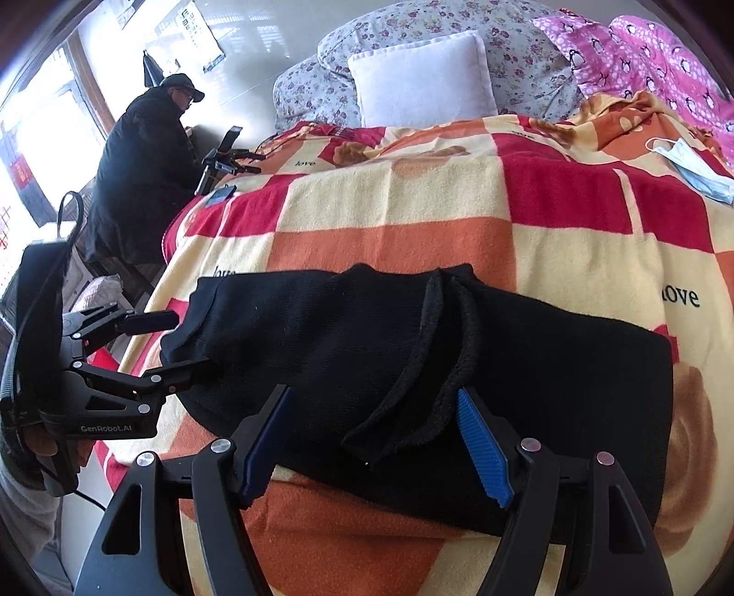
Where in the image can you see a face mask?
[697,170]

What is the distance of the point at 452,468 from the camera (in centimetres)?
11.1

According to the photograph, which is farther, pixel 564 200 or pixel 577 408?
pixel 564 200

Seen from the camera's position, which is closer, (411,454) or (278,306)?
(411,454)

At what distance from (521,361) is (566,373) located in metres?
0.026

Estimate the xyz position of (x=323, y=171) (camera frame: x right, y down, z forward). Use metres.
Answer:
(-0.113, -0.332, 0.586)

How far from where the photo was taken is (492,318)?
12.9 centimetres

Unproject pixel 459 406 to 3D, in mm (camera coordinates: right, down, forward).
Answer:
(36, 38, 109)

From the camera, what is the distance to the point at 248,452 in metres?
0.070

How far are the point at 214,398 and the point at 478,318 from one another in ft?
0.630

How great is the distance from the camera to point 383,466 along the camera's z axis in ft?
0.391

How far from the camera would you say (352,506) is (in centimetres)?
12.8

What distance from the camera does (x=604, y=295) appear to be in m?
0.159

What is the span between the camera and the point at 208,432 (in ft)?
0.629

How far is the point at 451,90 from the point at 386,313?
0.672 metres

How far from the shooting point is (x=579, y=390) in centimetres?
10.7

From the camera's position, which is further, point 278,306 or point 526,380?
point 278,306

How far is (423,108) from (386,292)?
2.079ft
